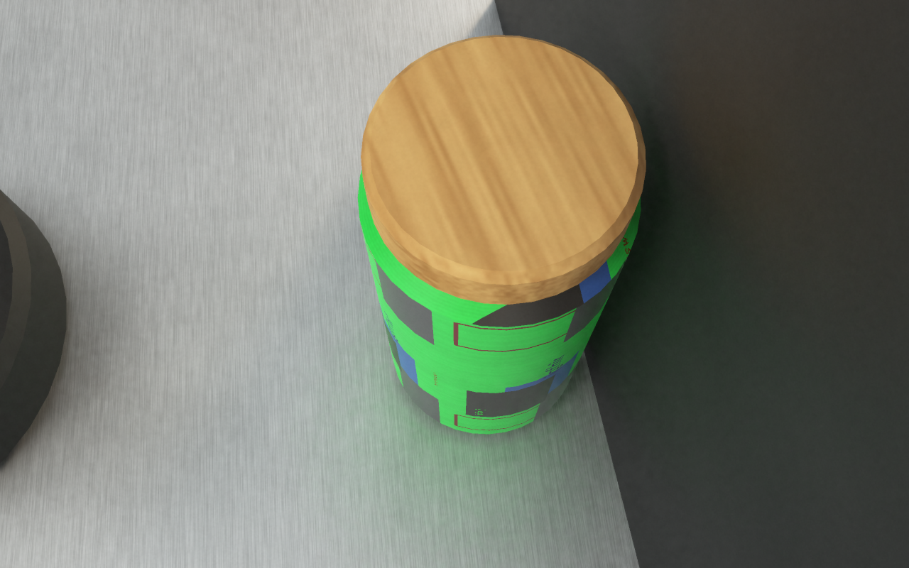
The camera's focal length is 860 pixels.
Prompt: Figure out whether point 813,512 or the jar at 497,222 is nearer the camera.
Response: Point 813,512

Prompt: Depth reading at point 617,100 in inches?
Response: 7 in

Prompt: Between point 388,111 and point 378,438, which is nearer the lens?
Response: Point 388,111

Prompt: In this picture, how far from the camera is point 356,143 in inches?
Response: 13 in

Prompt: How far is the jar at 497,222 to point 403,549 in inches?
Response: 6 in

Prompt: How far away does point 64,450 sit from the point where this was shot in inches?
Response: 11 in

